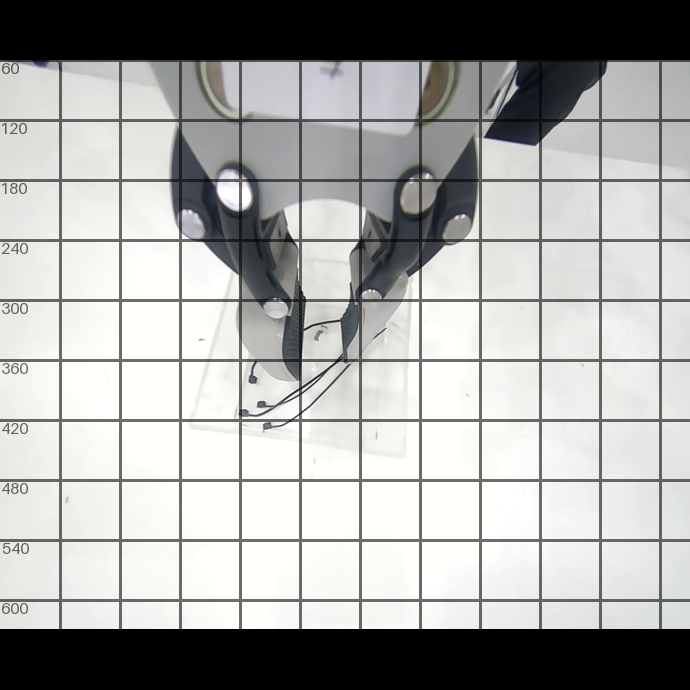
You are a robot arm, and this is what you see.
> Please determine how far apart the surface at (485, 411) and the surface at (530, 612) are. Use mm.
Approximately 99 millimetres.
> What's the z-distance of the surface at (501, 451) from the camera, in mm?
Approximately 139 millimetres.
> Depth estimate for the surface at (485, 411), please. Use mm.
It's 145 millimetres away.
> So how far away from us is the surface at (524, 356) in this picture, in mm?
Depth: 154 millimetres.
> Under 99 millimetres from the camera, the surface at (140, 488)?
no
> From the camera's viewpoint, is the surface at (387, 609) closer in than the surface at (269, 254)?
no
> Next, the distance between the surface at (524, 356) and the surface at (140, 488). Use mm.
approx 242 millimetres
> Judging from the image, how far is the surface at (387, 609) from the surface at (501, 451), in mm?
Straight line: 102 millimetres.
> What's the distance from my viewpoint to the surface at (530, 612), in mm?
It's about 119 millimetres away.
